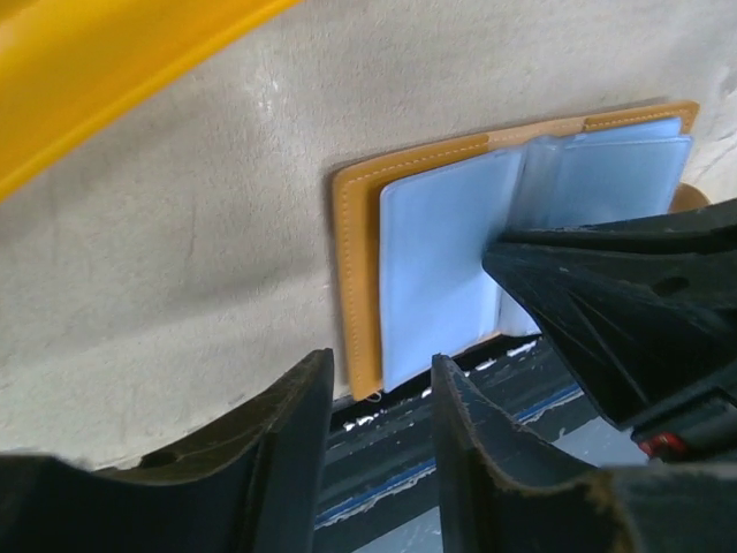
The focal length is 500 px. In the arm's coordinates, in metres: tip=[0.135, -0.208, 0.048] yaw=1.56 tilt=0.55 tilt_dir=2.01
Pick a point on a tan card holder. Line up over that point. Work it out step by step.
Tan card holder: at (356, 277)
Spot straight below the gripper: (330, 292)
Offset right in the picture ≈ 0.010 m
Offset up in the picture ≈ 0.005 m
Picture right, in the arm's axes = (cos(yaw), sin(yaw)) = (cos(1.56), sin(1.56)) = (0.011, 1.000)
Picture up, in the arm's axes = (-sin(yaw), cos(yaw)) = (-1.000, 0.011)
Move = offset right * picture right + offset up * picture up = 0.010 * (0.011, 1.000) + 0.005 * (-1.000, 0.011) = (-0.005, 0.010) m
New position = tip + move = (0.135, -0.208) + (-0.005, 0.010) = (0.130, -0.198) m
Distance to move = sqrt((-0.005)^2 + 0.010^2) = 0.011 m
Lined up already (within 0.02 m)? 0.011 < 0.02, so yes
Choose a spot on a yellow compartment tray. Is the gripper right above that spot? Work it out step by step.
Yellow compartment tray: at (28, 92)
Spot straight below the gripper: (330, 292)
Offset right in the picture ≈ -0.058 m
Offset up in the picture ≈ 0.086 m
Picture right, in the arm's axes = (cos(yaw), sin(yaw)) = (cos(1.56), sin(1.56)) = (0.011, 1.000)
Picture up, in the arm's axes = (-sin(yaw), cos(yaw)) = (-1.000, 0.011)
Move = offset right * picture right + offset up * picture up = -0.058 * (0.011, 1.000) + 0.086 * (-1.000, 0.011) = (-0.087, -0.057) m
New position = tip + move = (0.135, -0.208) + (-0.087, -0.057) = (0.048, -0.265) m
Distance to move = sqrt((-0.087)^2 + (-0.057)^2) = 0.104 m
Lined up (within 0.02 m)? 0.104 >= 0.02, so no
